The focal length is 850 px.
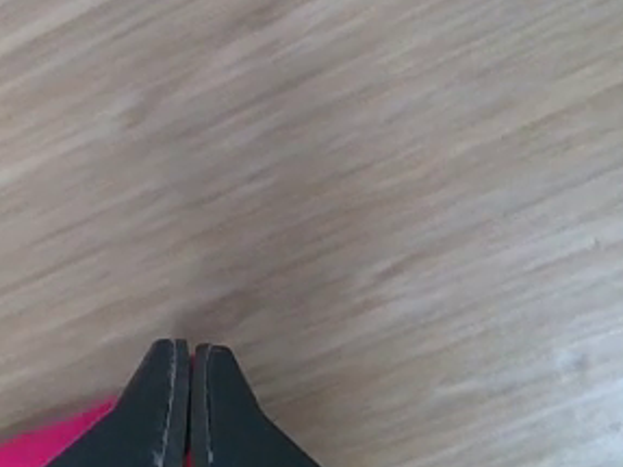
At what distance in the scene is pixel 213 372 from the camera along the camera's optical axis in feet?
0.410

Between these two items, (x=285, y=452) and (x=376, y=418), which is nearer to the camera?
(x=285, y=452)

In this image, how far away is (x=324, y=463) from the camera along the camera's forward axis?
0.151 metres

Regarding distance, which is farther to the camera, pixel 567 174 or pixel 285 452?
pixel 567 174

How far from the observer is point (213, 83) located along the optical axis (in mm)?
153

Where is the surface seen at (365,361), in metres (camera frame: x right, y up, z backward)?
(0.009, -0.023, -0.151)

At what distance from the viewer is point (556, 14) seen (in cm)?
14.7

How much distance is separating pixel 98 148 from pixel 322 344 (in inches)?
2.14

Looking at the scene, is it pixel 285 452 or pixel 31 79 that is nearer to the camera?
pixel 285 452

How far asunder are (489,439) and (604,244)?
3.8cm

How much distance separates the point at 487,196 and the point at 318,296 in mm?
33

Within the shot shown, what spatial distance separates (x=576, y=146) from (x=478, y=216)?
0.019 metres

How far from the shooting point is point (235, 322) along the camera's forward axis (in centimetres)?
15.3

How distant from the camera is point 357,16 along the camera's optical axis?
0.494 ft

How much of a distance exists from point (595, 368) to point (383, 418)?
0.036 metres

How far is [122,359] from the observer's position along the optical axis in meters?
0.155

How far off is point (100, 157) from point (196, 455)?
78mm

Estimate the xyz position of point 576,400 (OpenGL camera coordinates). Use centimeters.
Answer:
(4.4, -2.8, -14.7)

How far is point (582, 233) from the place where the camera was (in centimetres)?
14.7

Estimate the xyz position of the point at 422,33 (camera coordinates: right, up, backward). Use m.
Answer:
(0.018, 0.034, -0.149)

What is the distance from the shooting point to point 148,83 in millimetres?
154
